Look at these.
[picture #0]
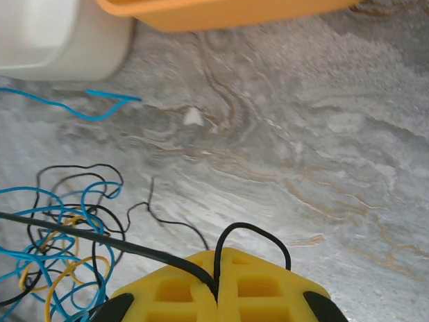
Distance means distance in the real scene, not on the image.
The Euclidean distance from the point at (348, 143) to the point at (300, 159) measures 36mm.
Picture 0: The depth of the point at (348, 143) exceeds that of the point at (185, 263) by 120mm.
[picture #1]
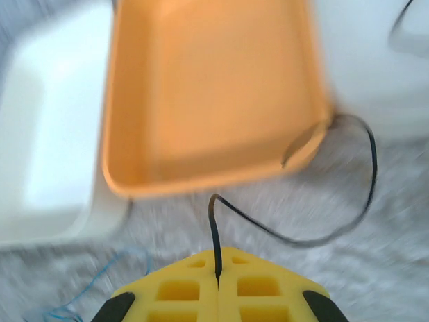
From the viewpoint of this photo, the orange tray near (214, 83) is 359mm away.
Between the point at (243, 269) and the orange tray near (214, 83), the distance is 314mm.
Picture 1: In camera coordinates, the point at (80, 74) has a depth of 512mm.
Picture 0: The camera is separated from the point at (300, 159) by 210mm.
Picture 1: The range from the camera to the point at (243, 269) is 75mm.
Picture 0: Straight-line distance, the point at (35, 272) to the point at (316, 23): 449mm.
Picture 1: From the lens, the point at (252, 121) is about 319mm away.
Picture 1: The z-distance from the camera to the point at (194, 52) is 390mm.
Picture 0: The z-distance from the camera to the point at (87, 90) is 342mm.
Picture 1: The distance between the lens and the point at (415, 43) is 265mm.
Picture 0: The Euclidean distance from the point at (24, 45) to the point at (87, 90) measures 169mm.
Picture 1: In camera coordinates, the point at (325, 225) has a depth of 259mm.
